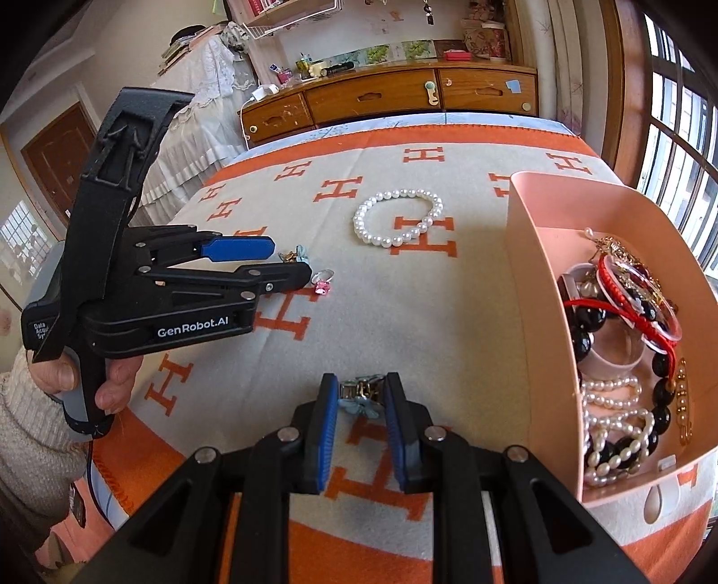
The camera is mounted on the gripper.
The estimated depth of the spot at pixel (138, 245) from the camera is 119 mm.
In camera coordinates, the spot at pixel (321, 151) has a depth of 350 mm.
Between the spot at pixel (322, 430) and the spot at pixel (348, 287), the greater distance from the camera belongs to the spot at pixel (348, 287).
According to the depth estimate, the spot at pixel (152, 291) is 93 mm from the camera.
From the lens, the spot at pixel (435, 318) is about 146 mm away.
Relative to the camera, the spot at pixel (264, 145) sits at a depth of 496 mm.
